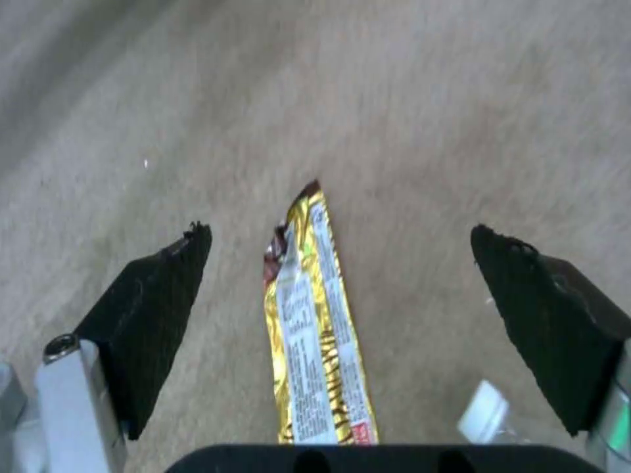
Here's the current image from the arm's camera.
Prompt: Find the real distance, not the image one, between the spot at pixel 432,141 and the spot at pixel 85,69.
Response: 0.473 meters.

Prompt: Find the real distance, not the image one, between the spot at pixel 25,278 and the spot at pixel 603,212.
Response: 0.590 meters.

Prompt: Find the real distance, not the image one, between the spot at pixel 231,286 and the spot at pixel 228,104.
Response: 0.165 meters.

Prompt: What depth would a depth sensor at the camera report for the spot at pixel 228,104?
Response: 0.370 meters.

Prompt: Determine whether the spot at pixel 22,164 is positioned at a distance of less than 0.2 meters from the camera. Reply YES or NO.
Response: NO.

